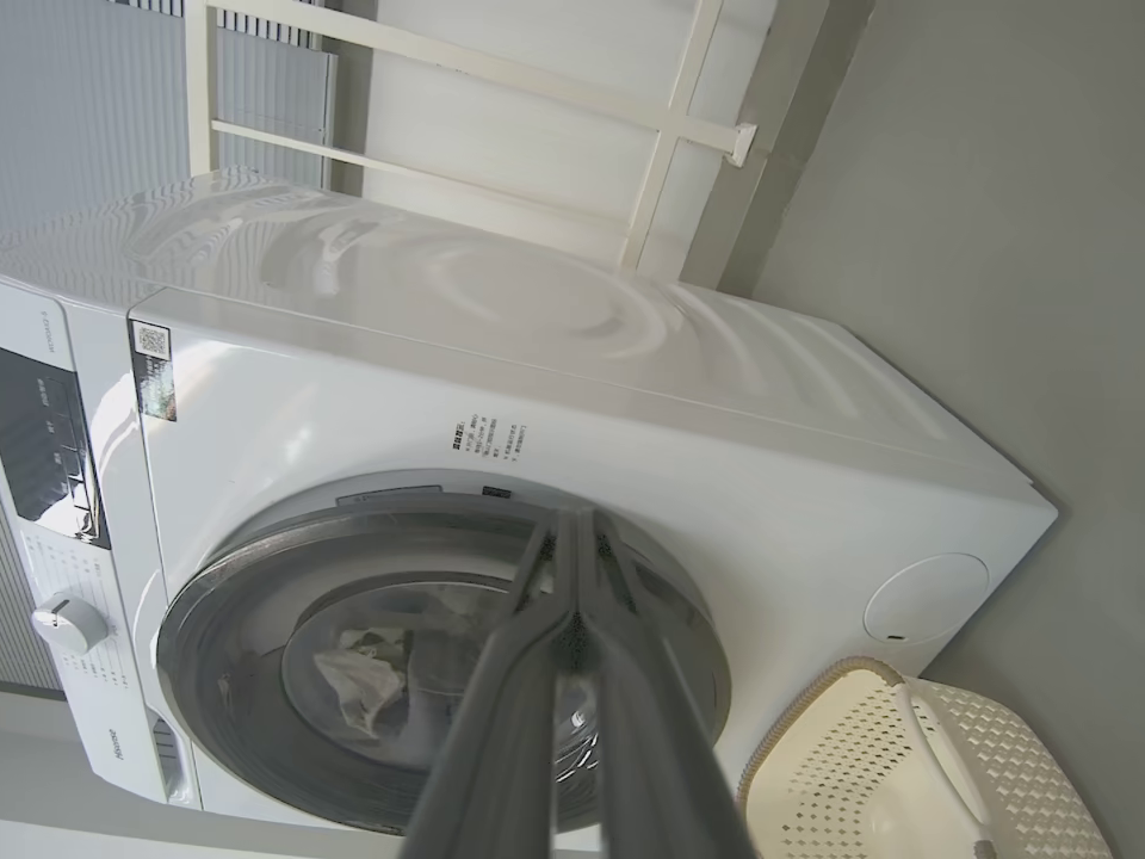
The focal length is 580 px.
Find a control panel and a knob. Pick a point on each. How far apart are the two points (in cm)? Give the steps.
Control panel: pixel (33, 431), depth ≈ 37.9 cm
Knob: pixel (68, 623), depth ≈ 45.2 cm
Difference in the image plane ≈ 16.0 cm
Depth difference = 45.2 - 37.9 = 7.3 cm
Distance = √(difference in the image plane² + depth difference²) = √(16.0² + 7.3²) = 17.6 cm
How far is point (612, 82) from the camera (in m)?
1.001
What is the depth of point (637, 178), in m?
1.053
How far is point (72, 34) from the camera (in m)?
0.922
